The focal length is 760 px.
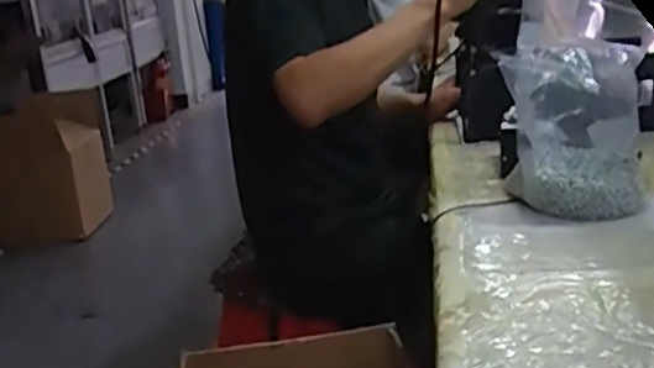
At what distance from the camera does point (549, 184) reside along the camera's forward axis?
91.8 cm

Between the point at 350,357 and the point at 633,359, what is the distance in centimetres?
66.8

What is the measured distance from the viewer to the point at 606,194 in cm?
90.9

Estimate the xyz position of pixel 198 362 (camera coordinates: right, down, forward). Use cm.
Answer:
(-20.8, 29.0, 121.7)

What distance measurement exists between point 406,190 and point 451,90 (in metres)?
0.215

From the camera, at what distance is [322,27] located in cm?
130.8

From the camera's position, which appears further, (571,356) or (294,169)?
(294,169)

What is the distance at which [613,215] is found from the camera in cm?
91.3

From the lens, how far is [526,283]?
30.82 inches

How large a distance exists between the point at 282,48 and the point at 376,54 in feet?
1.233

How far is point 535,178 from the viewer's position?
923 mm

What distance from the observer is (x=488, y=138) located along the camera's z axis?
1.278 metres

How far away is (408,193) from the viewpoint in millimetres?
1468

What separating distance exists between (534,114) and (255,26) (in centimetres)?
65.0

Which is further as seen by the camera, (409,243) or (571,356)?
(409,243)

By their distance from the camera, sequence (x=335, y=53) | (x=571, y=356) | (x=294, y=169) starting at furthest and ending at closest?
(x=294, y=169) → (x=335, y=53) → (x=571, y=356)

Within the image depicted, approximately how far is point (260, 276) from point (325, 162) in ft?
0.879

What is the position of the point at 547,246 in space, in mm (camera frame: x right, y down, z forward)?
(254, 72, 877)

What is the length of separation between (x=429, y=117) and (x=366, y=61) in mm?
388

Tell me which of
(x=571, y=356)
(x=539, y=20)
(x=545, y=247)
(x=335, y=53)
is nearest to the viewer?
(x=571, y=356)

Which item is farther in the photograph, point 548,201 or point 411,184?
point 411,184

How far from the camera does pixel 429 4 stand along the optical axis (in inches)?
42.84

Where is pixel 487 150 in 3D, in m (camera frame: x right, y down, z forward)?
(0.264, -0.056, 1.251)
